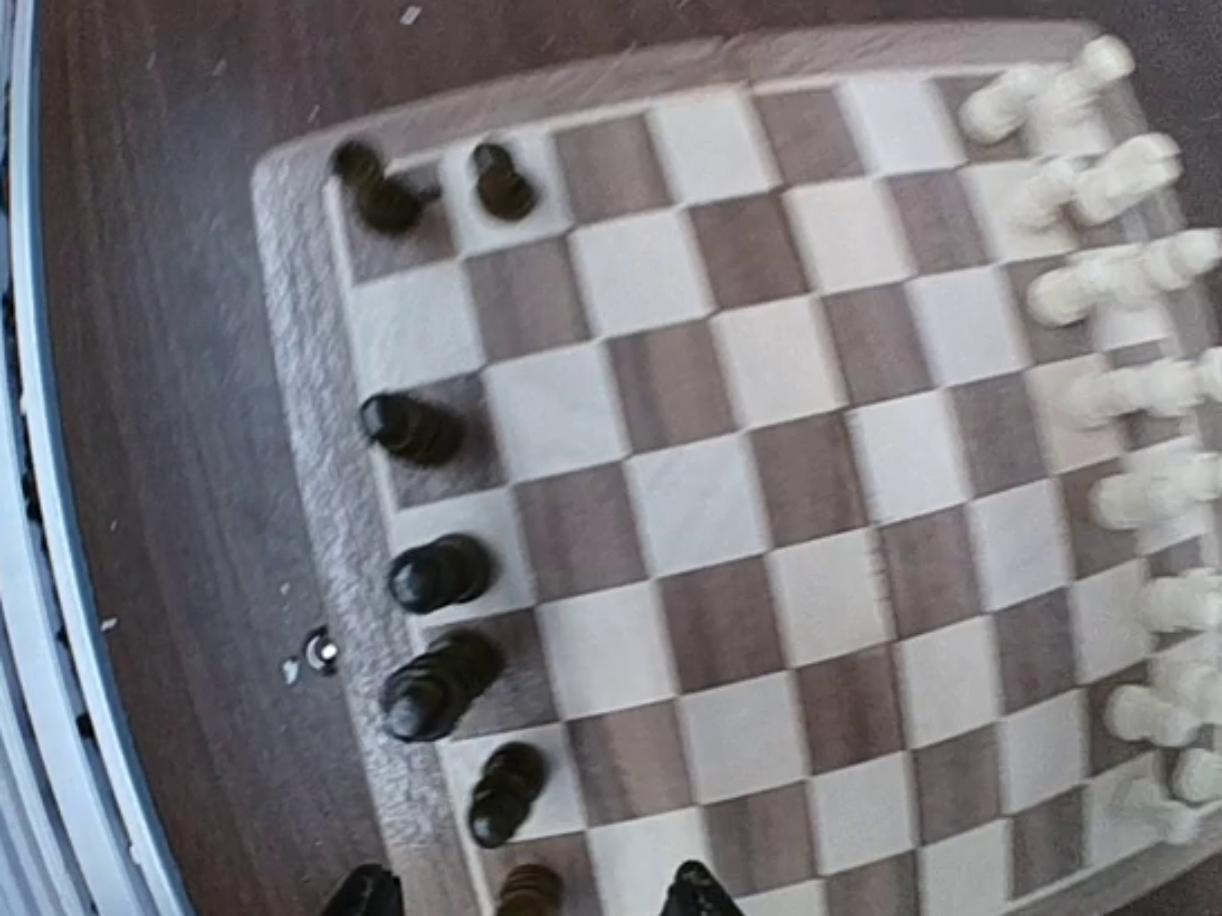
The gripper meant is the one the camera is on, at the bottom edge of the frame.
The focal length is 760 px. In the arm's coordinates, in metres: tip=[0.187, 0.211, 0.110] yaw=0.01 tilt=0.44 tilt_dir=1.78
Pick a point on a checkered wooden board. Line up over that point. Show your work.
Checkered wooden board: at (807, 608)
Where the gripper would land: (566, 715)
Error right in the image ≈ 0.061 m
Error up in the image ≈ 0.025 m
Image right, in the arm's axes = (cos(yaw), sin(yaw)) = (cos(0.01), sin(0.01)) = (1.000, 0.010)
Image up, in the arm's axes = (-sin(yaw), cos(yaw)) = (-0.010, 1.000)
Move = error right × image right + error up × image up = 0.061 × (1.000, 0.010) + 0.025 × (-0.010, 1.000) = (0.061, 0.026) m
New position = tip + move = (0.187, 0.211) + (0.061, 0.026) = (0.248, 0.237) m
Length of the move = √(0.061² + 0.026²) = 0.066 m
Lined up before moving (within 0.02 m)? 0.066 ≥ 0.02, so no
